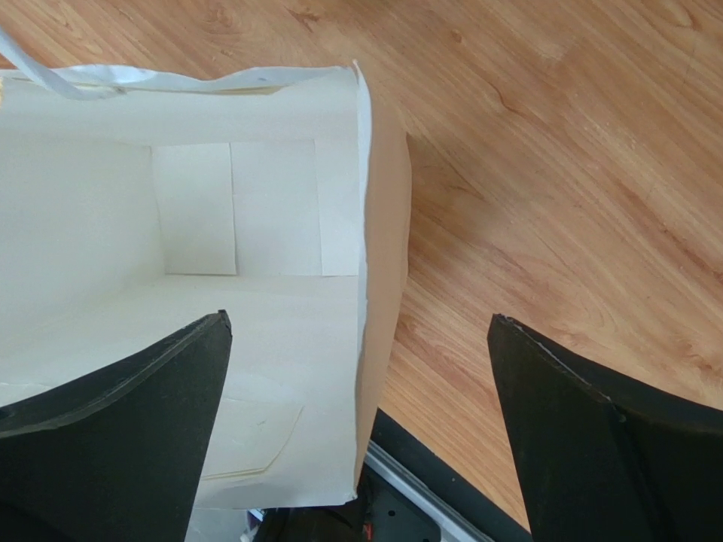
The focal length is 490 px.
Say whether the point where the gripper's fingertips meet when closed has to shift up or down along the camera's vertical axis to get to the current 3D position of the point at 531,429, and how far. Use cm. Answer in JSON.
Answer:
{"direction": "down", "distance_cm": 2.0}

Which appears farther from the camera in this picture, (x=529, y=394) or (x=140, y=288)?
(x=140, y=288)

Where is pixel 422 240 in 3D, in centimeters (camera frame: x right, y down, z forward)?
(4.8, -2.4, 38.2)

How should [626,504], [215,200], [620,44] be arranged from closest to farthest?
1. [626,504]
2. [620,44]
3. [215,200]

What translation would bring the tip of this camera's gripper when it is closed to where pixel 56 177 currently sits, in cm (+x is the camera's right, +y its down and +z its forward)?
(-17.9, -7.2, 13.5)

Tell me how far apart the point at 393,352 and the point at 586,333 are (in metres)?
0.153

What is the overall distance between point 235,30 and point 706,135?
1.152 ft

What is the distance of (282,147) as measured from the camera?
0.382 m

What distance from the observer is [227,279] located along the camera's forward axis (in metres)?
0.404

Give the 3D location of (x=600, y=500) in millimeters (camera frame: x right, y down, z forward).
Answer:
(40, 38, 80)

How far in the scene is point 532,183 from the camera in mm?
361

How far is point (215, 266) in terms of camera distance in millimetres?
412

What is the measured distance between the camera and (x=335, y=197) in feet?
1.260

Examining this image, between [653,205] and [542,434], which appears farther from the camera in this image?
[653,205]

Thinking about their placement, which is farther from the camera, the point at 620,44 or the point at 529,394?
the point at 620,44

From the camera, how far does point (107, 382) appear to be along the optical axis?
9.1 cm

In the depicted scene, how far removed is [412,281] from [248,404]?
0.202 meters

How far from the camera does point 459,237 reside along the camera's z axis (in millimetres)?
377

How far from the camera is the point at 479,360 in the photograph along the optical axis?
39.7 centimetres

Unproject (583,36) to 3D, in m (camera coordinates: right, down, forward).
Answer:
(0.154, -0.163, 0.335)

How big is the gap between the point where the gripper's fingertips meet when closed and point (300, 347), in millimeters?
133

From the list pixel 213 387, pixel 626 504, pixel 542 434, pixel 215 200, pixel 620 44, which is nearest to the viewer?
pixel 626 504

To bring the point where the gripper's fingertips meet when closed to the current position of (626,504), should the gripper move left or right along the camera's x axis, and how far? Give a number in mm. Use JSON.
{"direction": "right", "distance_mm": 40}

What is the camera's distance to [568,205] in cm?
36.1

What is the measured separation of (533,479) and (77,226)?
306mm

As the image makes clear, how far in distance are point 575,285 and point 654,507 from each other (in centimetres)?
33.3

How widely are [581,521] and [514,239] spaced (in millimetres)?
303
